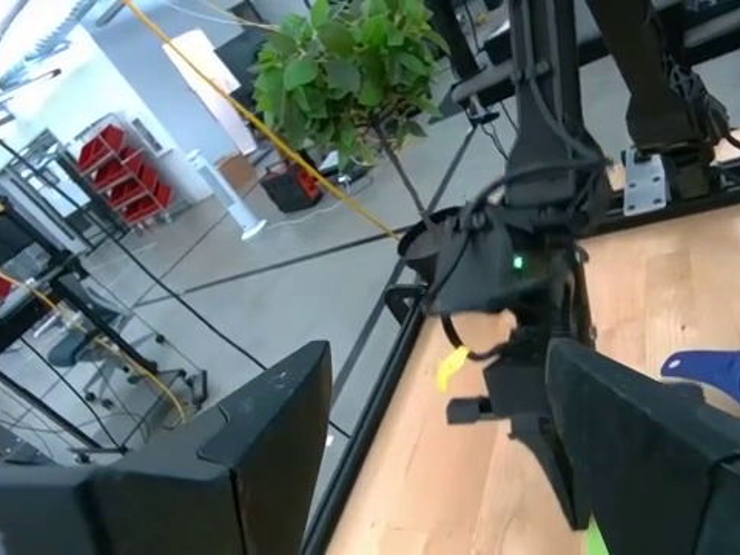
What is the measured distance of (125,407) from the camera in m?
2.998

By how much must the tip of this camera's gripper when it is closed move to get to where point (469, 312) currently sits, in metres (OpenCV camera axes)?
(0.050, 0.003, 0.215)

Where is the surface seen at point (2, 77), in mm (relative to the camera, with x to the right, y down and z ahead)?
(-3572, -1944, 5016)

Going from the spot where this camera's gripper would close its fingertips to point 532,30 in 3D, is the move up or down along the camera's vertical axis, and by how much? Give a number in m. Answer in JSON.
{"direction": "up", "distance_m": 0.177}

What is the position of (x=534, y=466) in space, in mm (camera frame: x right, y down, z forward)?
(154, 177, 457)

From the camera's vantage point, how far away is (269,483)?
2.75 inches

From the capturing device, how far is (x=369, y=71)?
0.504 m

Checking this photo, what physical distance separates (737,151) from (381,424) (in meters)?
0.579

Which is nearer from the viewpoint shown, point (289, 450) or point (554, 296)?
point (289, 450)

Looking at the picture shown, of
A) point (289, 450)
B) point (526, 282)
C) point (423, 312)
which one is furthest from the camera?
point (423, 312)

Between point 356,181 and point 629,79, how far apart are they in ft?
13.209

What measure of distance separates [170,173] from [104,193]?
71.7cm

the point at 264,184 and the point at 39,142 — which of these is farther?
the point at 39,142

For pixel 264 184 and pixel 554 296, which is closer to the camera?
pixel 554 296

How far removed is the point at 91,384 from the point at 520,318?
12.515 feet

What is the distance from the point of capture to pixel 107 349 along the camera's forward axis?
2.997 metres

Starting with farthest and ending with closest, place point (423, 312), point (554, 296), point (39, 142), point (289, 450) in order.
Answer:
point (39, 142), point (423, 312), point (554, 296), point (289, 450)

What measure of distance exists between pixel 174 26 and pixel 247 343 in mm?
3598

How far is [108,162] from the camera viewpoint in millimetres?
5498

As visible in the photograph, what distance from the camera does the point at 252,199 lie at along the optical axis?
5.448m

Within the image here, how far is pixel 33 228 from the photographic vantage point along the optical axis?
243.0 cm

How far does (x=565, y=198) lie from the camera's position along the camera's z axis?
0.320m

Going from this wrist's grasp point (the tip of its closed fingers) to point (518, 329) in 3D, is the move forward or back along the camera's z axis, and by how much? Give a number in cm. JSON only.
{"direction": "forward", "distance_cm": 23.5}

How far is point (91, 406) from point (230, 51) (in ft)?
9.617

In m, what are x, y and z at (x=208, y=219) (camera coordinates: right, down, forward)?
(-1.814, -0.653, 5.746)

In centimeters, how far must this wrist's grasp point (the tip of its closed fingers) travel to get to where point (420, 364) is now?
56.8

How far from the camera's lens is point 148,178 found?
5666 millimetres
